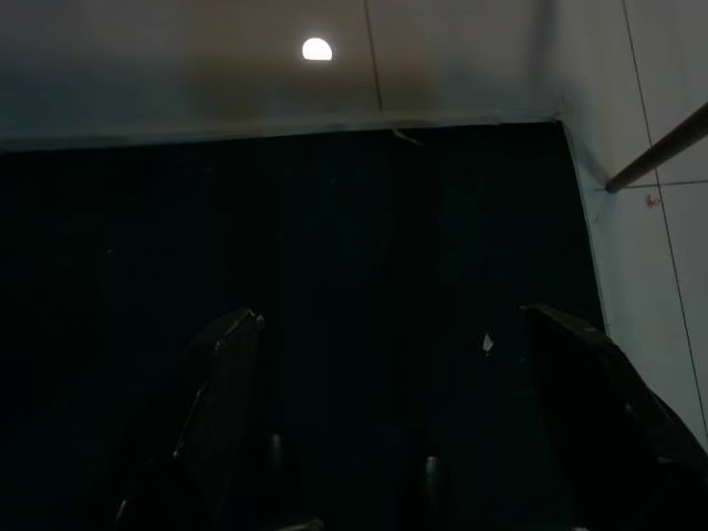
How far apart are the surface at [378, 139] and the surface at [688, 370] in real space, point to point in mm? Digits only. 740
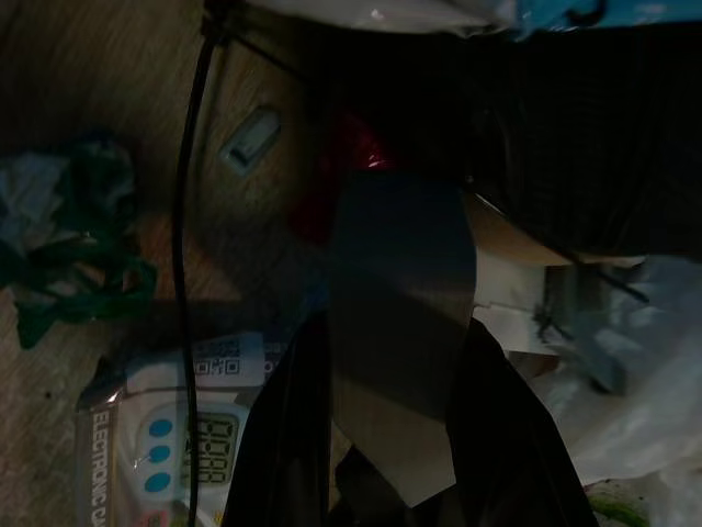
How far apart are the grey card scrap at [399, 280] and the surface at [366, 240] in real space, point to point in mm? Digits only. 10
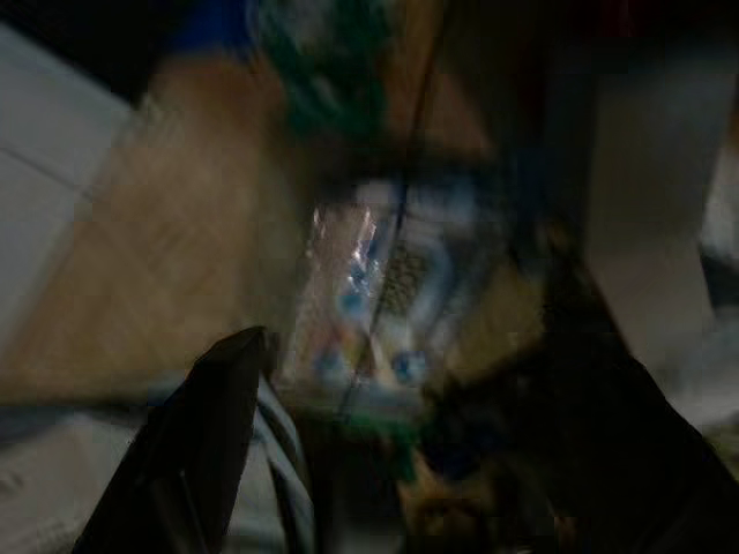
How far apart are the surface at [211, 533] and the surface at [150, 442] in real space, point to point in mm? Digits only. 19
